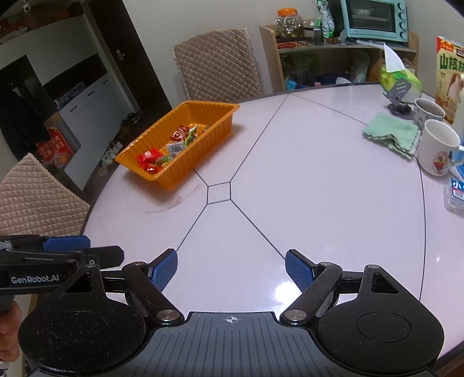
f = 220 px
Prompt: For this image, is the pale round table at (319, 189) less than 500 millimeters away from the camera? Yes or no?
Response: Yes.

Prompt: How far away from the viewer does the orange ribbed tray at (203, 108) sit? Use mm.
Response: 549 millimeters.

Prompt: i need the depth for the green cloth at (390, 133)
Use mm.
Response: 335 millimeters.

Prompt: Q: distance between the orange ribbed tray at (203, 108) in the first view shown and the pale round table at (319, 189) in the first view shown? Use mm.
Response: 381 millimeters.

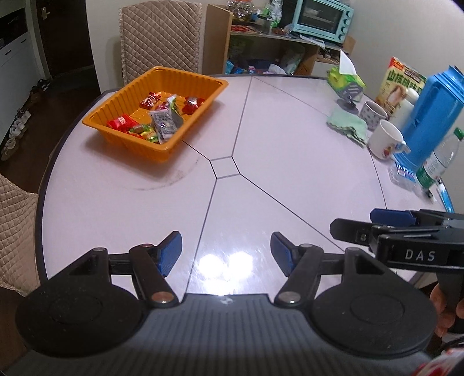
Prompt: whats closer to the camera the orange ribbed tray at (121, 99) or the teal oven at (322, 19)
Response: The orange ribbed tray.

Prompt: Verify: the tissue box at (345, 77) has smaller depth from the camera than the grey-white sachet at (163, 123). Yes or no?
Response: No.

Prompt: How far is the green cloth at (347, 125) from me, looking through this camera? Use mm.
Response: 508 millimeters.

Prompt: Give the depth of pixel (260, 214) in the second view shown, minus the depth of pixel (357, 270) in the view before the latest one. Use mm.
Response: 103 millimeters.

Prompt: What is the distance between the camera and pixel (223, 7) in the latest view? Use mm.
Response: 968 millimeters.

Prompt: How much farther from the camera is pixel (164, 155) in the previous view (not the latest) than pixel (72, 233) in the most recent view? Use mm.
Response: 229 millimeters.

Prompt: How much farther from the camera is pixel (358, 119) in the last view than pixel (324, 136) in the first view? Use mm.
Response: 110 millimeters.

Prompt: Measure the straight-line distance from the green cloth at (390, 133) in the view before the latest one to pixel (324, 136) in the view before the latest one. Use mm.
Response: 149 millimeters.

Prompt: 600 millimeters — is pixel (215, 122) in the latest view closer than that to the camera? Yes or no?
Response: Yes.

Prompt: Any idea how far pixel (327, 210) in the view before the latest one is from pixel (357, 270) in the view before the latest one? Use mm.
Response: 108 millimeters.

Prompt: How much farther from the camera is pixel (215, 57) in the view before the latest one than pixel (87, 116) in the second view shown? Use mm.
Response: 639 millimeters.

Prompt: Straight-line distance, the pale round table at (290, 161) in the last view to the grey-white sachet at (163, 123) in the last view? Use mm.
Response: 267 millimeters.

